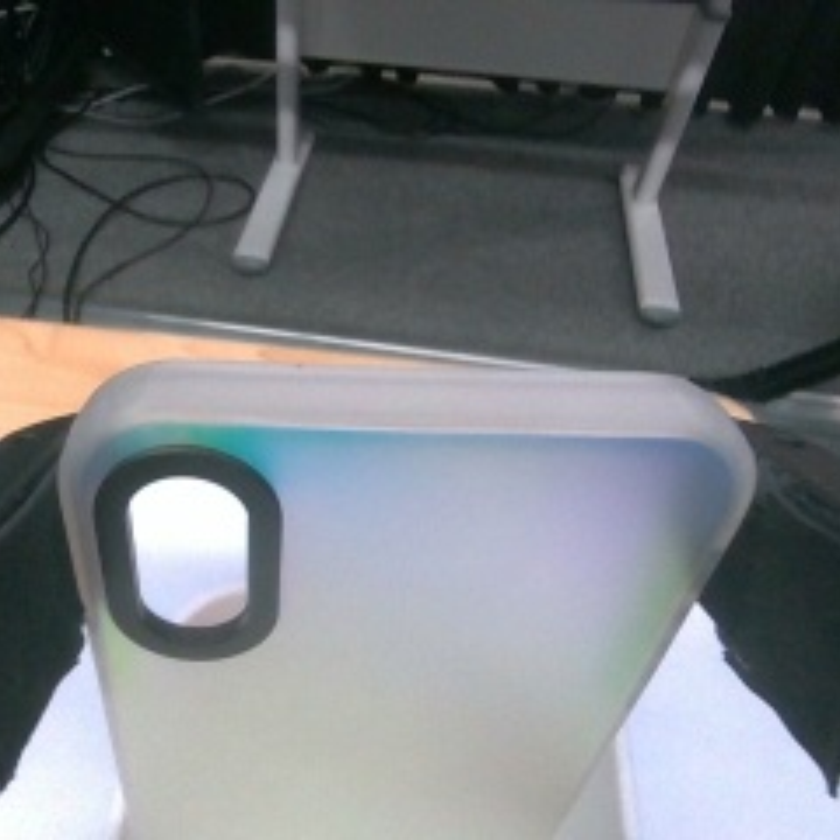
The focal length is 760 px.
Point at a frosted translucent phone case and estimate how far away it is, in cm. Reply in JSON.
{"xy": [498, 512], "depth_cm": 7.3}
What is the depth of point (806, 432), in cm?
123.8
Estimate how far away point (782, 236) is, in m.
1.602
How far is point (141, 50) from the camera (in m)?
1.670
